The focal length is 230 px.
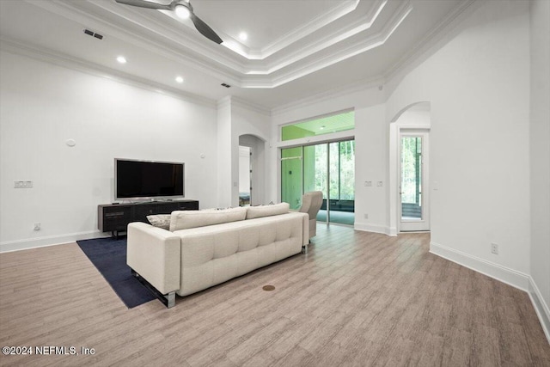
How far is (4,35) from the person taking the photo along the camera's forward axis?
3.77 metres

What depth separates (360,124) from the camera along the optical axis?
18.2ft

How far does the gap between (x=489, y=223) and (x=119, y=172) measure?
20.9 ft

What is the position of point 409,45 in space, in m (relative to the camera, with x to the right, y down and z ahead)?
(2.46, -2.51, 4.12)

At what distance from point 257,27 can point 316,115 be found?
2.87 metres

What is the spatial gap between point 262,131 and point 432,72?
4757 mm

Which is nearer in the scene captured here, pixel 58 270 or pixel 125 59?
pixel 58 270

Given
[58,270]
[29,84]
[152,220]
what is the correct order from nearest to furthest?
[152,220] → [58,270] → [29,84]

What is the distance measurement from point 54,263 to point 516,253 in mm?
5972

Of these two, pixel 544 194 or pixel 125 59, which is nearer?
pixel 544 194

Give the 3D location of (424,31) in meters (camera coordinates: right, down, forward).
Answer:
(2.46, -2.51, 3.72)

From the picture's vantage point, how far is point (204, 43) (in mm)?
4527

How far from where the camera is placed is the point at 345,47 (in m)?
4.50

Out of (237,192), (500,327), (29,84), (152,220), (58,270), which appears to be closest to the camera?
(500,327)

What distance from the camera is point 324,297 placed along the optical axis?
2.29m

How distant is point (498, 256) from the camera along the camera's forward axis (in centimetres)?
272

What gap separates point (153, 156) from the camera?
5.57 meters

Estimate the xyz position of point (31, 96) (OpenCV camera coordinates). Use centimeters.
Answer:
(-436, -155, 403)

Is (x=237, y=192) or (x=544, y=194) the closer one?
(x=544, y=194)

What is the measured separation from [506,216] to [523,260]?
50cm

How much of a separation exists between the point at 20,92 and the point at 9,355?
452 cm

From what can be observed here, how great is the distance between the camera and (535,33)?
7.47 ft

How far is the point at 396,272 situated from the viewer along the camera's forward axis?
292 cm
